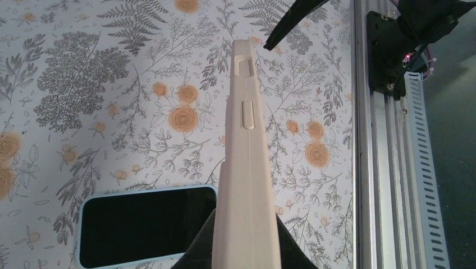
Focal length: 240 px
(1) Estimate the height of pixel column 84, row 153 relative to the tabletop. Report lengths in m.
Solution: about 0.000 m
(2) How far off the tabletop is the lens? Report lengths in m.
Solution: about 0.314 m
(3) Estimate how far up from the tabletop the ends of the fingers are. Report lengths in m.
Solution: about 0.216 m
